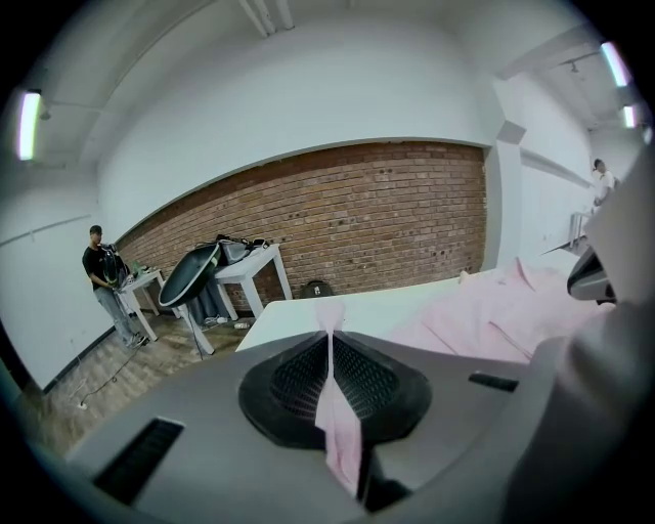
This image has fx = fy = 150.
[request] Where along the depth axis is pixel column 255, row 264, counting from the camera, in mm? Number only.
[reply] 886
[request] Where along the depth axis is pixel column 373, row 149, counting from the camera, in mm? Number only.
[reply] 1038
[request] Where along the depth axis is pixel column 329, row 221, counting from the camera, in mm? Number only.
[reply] 1231
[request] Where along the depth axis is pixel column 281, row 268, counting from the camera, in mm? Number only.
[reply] 1312
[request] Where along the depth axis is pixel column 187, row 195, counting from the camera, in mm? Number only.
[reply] 1176
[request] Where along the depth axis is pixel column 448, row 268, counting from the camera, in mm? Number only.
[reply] 1318
